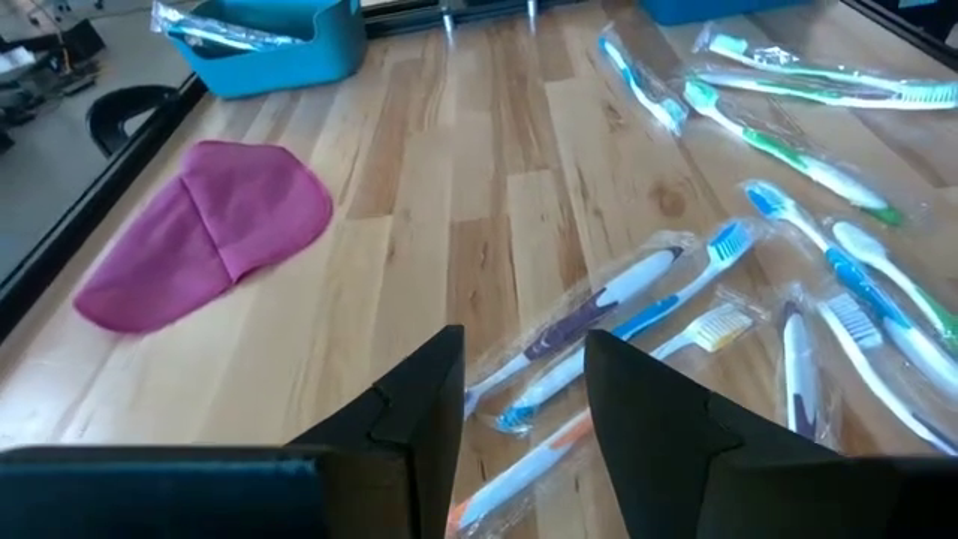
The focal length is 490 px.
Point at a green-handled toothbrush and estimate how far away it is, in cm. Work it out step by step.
Location: (764, 141)
Edges: (684, 86), (898, 224)
Size in pixels = √((898 − 684)² + (224 − 86)²) = 255 px
True size ≈ 18.4 cm
Depth = focal length × true size / size in pixels = 490 × 18.4 / 255 = 35.4 cm
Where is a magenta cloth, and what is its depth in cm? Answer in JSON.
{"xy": [237, 214], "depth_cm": 38.8}
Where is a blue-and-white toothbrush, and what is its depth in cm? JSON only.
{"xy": [734, 240], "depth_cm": 27.7}
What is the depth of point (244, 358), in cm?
29.3
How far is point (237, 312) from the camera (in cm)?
32.2
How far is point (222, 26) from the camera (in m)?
0.54
